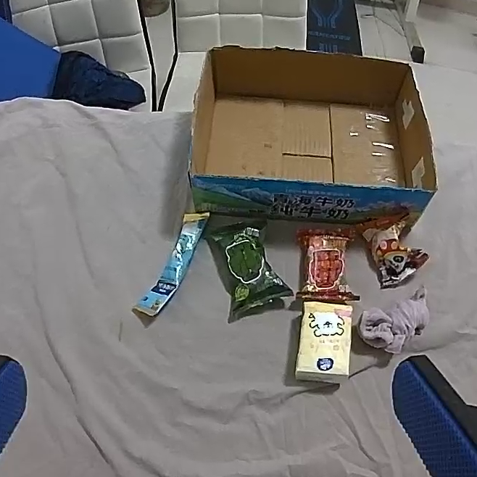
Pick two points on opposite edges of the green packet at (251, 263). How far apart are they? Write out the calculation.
True size ≈ 11.2 cm
Endpoints: (241, 225), (263, 307)
Size in pixels = √((263 − 241)² + (307 − 225)²) = 85 px
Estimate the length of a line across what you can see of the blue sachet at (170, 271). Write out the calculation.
True size ≈ 16.2 cm
Endpoints: (146, 316), (203, 212)
Size in pixels = √((203 − 146)² + (316 − 212)²) = 119 px
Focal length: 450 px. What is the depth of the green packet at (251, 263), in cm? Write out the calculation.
Depth = focal length × true size ÷ size in pixels = 450 × 11.2 ÷ 85 = 59.3 cm
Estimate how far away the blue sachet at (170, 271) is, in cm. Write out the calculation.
Depth = focal length × true size ÷ size in pixels = 450 × 16.2 ÷ 119 = 61.3 cm
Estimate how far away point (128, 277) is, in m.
0.59
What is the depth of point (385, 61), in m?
0.62
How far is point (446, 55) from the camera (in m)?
1.82
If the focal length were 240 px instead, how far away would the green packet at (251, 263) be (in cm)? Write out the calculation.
Depth = focal length × true size ÷ size in pixels = 240 × 11.2 ÷ 85 = 31.6 cm
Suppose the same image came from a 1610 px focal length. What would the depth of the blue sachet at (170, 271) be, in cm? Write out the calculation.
Depth = focal length × true size ÷ size in pixels = 1610 × 16.2 ÷ 119 = 219.2 cm
